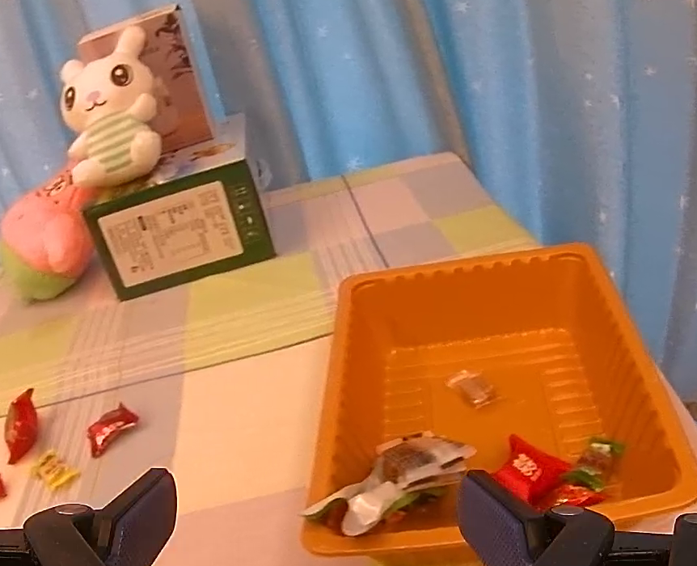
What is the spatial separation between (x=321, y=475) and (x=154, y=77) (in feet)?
1.927

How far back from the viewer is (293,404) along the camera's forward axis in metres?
0.492

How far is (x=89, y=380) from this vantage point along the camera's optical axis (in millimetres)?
577

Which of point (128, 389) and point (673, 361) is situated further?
point (673, 361)

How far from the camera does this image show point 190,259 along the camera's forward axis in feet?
2.290

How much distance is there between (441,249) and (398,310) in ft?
0.537

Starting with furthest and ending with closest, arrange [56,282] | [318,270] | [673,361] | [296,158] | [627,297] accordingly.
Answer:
[673,361] > [627,297] > [296,158] > [56,282] > [318,270]

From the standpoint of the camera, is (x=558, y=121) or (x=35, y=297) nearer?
(x=35, y=297)

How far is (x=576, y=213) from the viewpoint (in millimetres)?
982

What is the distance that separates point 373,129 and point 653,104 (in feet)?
1.535

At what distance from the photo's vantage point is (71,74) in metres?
0.675

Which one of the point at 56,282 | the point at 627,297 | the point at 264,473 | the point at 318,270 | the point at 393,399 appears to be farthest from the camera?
the point at 627,297

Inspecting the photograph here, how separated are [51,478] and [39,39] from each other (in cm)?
83.9

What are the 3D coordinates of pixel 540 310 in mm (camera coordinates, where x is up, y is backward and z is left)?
(-21, -495, -162)

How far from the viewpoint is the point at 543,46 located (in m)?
0.858

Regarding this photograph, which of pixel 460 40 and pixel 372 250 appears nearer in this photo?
pixel 372 250

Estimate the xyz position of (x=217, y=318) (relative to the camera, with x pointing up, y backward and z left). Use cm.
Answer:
(-3.6, -62.7, 13.8)

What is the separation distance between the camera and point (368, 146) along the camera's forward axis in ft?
3.308

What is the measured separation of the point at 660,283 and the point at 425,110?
22.02 inches

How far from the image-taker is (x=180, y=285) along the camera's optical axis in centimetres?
70.7

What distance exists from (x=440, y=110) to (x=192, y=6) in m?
0.400

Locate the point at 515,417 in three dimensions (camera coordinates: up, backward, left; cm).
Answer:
(-9.7, -42.5, -12.3)

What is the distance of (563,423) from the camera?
0.409 m
